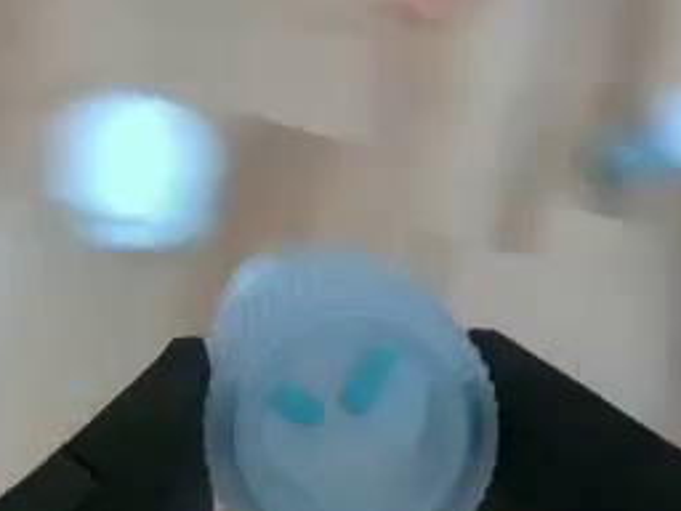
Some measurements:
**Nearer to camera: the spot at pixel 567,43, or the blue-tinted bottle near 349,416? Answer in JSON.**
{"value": "blue-tinted bottle near 349,416"}

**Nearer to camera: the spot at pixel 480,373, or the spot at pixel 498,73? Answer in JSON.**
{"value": "spot at pixel 480,373"}

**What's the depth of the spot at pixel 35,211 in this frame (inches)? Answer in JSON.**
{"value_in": 12.8}

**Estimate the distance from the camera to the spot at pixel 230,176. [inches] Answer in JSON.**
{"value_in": 13.6}

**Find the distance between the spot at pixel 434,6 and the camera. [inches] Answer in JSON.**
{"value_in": 14.1}

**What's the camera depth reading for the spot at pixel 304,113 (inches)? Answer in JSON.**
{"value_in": 14.0}

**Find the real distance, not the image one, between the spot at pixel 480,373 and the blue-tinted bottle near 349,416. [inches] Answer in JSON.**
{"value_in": 0.6}

